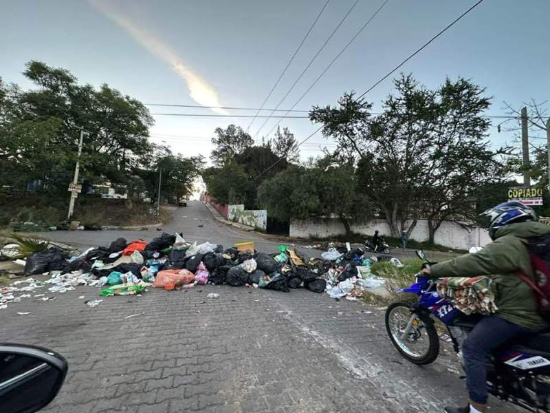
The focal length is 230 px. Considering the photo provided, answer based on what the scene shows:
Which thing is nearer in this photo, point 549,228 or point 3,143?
point 549,228

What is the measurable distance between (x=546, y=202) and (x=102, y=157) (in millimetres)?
32481

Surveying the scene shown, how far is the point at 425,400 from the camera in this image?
215 centimetres

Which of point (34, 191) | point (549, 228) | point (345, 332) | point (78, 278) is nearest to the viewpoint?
point (549, 228)

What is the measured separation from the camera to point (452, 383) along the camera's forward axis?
2.39 m

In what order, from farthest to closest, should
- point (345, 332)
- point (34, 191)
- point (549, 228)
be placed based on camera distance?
point (34, 191) > point (345, 332) > point (549, 228)

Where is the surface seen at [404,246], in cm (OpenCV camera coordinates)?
(926, 287, 1667)

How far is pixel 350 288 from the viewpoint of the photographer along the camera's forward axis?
550 cm

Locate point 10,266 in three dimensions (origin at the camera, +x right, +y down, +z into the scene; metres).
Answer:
(-7.15, 1.61, 6.32)

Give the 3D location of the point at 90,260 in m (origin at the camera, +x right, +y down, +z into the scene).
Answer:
(-5.03, 1.47, 6.36)

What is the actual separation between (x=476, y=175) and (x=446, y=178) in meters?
1.92

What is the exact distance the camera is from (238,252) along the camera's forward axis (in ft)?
22.3

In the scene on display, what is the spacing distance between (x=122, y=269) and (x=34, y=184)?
24.9 metres

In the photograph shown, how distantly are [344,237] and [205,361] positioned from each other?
18277 millimetres

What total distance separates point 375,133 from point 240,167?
57.5ft

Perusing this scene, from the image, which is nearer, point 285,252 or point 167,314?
point 167,314

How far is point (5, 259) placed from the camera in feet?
22.3

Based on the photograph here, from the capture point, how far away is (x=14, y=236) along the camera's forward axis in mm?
6746

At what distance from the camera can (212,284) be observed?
5727 millimetres

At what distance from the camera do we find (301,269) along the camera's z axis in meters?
6.06

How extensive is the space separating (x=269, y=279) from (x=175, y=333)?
271 cm

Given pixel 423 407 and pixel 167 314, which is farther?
pixel 167 314

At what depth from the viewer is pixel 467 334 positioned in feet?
6.68
